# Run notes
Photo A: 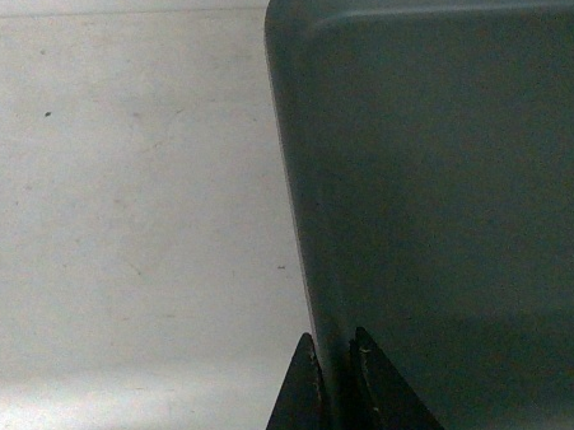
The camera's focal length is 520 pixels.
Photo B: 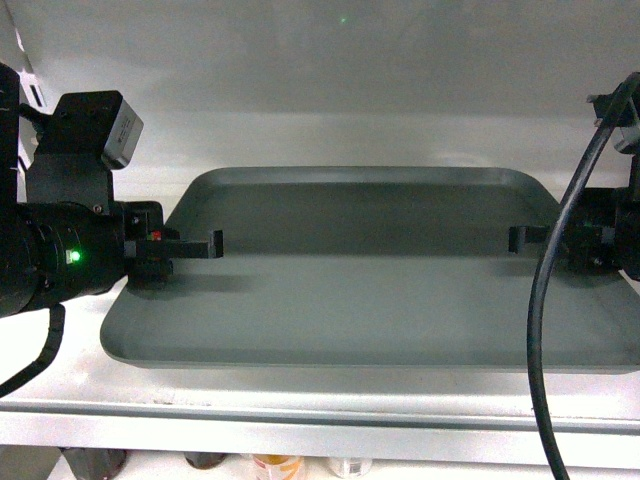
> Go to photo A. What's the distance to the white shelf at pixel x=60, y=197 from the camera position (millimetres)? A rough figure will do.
219
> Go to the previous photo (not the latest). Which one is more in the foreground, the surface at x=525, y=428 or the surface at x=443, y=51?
surface at x=525, y=428
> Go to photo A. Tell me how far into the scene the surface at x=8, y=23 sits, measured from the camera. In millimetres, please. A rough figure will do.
281
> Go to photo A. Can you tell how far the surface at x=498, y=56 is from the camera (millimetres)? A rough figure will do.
160
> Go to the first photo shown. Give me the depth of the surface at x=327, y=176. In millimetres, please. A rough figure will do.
129
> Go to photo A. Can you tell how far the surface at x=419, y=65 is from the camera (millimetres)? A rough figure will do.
154
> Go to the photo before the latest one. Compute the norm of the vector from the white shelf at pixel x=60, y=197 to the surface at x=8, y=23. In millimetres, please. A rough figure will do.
127
